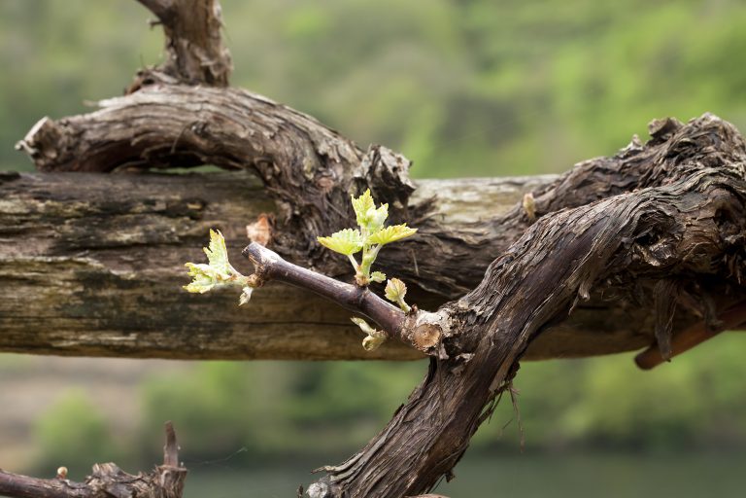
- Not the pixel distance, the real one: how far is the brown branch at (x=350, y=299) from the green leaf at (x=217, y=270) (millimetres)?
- approximately 65 millimetres
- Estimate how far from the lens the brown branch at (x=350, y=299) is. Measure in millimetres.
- approximately 605 millimetres
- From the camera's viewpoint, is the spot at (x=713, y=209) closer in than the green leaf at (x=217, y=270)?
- no
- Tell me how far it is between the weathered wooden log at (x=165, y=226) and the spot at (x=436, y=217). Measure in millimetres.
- approximately 177 millimetres
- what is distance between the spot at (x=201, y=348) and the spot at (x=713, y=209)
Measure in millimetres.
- approximately 337 millimetres
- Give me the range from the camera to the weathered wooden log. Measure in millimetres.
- approximately 819 millimetres
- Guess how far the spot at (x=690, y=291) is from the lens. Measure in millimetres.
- approximately 770 millimetres
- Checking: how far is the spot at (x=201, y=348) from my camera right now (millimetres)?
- approximately 822 millimetres
